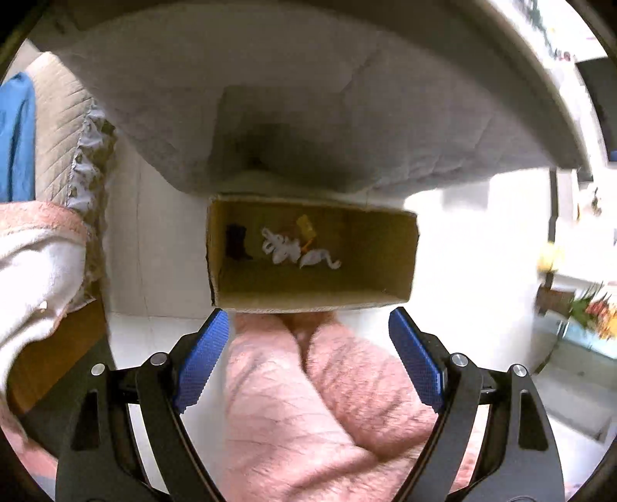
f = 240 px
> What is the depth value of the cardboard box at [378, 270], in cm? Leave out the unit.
56.2
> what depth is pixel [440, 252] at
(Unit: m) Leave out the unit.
0.919
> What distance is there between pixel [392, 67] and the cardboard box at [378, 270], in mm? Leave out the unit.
474
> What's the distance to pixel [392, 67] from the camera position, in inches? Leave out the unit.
5.6
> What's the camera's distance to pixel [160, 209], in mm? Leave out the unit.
603
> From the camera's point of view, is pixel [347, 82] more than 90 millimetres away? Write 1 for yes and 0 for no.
1
